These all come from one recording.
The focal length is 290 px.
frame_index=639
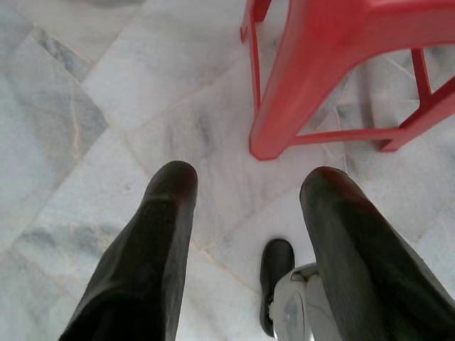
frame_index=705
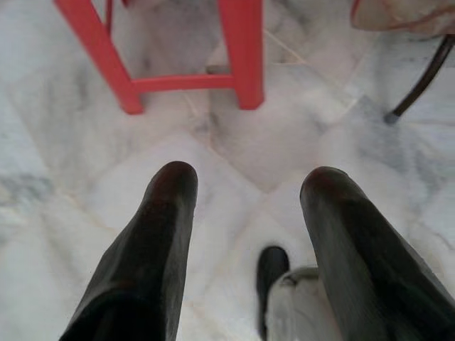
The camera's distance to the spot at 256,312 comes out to 24.1 inches.
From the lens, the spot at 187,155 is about 26.7 inches away.
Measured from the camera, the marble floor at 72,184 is 26.7 inches away.
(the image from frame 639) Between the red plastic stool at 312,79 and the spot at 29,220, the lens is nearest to the red plastic stool at 312,79.
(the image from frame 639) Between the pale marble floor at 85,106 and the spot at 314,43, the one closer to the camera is the spot at 314,43.
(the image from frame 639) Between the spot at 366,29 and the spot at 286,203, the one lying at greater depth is the spot at 286,203.
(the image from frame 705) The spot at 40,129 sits 27.9 inches from the camera.
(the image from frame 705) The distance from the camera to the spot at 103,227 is 26.0 inches.
